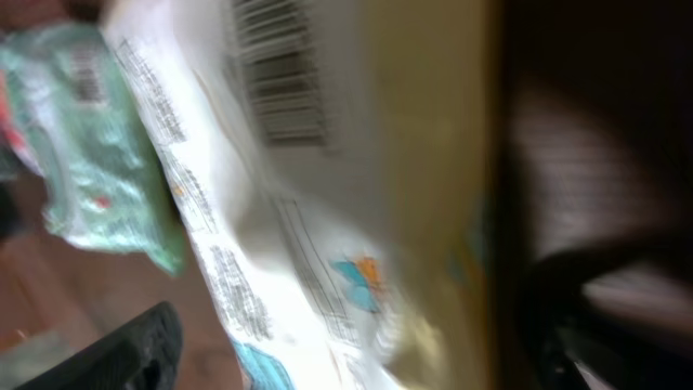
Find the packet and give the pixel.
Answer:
[324, 217]

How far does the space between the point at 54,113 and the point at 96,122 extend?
0.064ft

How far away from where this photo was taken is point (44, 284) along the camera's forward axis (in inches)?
23.92

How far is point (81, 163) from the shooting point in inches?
6.26

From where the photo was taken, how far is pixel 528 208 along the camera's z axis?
0.085 meters

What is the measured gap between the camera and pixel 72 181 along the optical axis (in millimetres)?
163

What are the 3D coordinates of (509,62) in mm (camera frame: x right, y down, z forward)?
(36, -29, 76)

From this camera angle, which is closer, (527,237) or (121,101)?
(527,237)

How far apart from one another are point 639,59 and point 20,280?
1120 millimetres

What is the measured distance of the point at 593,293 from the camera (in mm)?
83

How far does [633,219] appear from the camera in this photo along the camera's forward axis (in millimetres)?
73

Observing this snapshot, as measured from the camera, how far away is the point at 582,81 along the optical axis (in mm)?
70

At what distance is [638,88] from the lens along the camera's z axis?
65 millimetres

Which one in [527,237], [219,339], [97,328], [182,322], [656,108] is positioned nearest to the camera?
[656,108]

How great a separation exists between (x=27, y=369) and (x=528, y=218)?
1.165 m

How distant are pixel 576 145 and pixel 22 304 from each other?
3.686ft

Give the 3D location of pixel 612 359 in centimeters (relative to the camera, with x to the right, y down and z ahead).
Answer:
(5.0, 3.1, 6.5)

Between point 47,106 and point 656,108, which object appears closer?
point 656,108
